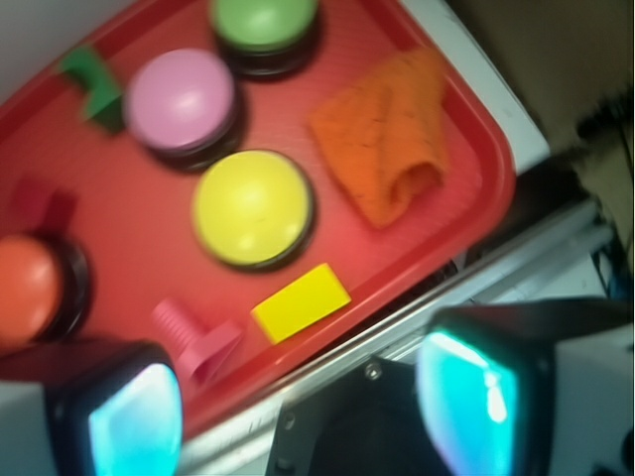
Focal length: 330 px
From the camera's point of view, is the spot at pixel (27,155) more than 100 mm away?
yes

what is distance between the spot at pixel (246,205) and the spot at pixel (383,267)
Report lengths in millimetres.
approximately 104 mm

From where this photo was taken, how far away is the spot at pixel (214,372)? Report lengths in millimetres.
approximately 225 mm

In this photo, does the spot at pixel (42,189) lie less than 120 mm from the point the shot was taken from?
no

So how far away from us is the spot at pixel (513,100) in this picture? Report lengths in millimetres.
approximately 245 mm

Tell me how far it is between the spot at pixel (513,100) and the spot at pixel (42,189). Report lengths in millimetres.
approximately 364 mm

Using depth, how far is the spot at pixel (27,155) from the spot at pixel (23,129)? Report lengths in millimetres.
approximately 25 mm

